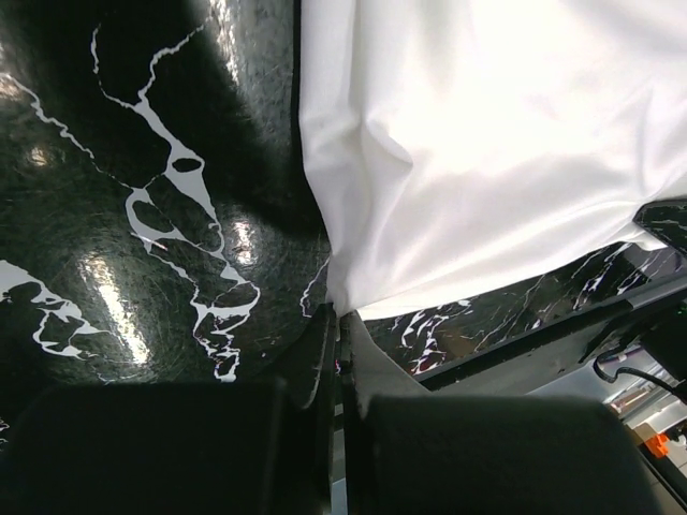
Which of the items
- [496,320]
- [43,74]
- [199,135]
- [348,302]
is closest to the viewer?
[43,74]

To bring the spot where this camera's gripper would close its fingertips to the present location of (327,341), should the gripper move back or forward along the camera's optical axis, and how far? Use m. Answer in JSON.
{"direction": "back", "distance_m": 0.044}

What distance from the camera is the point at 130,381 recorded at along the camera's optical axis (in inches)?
6.71

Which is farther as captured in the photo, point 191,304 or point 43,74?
point 191,304

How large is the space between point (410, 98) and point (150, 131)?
73mm

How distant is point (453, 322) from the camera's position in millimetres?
265

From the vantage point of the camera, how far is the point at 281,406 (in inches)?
1.50

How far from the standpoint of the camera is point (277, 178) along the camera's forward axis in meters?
0.131

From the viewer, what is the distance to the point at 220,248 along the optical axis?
14.1 centimetres

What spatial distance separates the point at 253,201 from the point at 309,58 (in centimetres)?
4.7

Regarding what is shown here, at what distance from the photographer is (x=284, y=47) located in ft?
0.343

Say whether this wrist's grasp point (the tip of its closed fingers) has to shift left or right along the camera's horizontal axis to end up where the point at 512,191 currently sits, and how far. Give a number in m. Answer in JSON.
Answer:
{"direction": "right", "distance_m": 0.070}

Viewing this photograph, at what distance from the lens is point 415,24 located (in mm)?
110

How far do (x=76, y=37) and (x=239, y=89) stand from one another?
36mm

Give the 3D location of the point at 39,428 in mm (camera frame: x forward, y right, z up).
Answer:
(32, -23, -13)

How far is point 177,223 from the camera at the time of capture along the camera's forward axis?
127 mm

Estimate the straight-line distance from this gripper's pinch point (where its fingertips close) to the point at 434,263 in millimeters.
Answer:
46

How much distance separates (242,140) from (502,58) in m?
0.085

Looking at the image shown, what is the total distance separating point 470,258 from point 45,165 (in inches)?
5.87

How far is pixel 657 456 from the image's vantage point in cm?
372.4

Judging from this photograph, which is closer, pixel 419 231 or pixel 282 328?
pixel 419 231

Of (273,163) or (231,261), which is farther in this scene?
(231,261)

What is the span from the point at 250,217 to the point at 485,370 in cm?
29.3

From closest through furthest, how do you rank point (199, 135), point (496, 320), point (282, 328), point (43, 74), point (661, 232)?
point (43, 74) → point (199, 135) → point (282, 328) → point (661, 232) → point (496, 320)

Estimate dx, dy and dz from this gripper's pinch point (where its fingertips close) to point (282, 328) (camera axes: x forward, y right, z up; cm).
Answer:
(4.1, -2.6, -1.1)

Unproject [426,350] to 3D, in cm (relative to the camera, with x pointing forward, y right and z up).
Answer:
(27.9, 5.4, -5.9)

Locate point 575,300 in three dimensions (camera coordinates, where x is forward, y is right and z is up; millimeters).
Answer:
(339, 188, -32)
